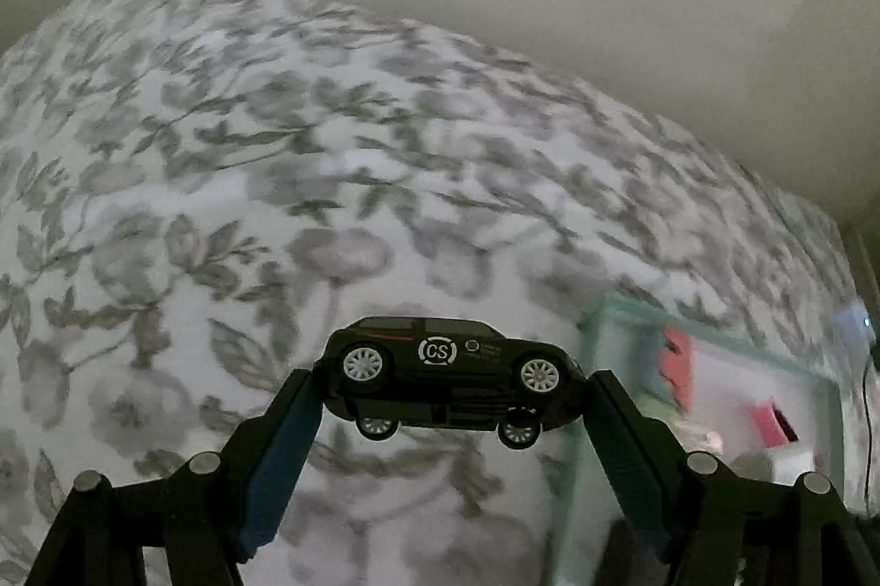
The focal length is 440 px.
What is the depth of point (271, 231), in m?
0.277
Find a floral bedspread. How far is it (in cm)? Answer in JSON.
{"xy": [149, 213], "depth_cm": 25.7}
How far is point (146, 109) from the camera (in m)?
0.309
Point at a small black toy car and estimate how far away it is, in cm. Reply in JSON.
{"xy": [385, 372], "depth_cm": 10.4}
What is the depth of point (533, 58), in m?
0.464
